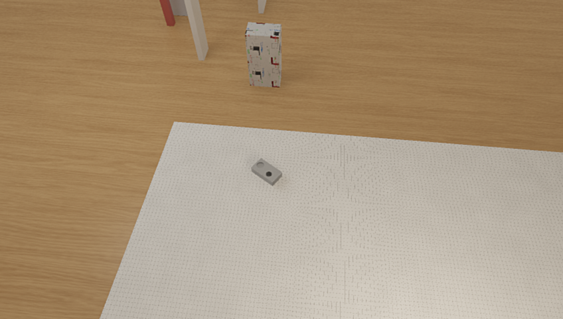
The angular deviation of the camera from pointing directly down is 35 deg.
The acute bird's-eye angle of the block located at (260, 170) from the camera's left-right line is 39 deg.
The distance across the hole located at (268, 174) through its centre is 19 millimetres.
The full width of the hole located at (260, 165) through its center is 23 millimetres.
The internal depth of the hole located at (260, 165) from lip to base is 6 millimetres.
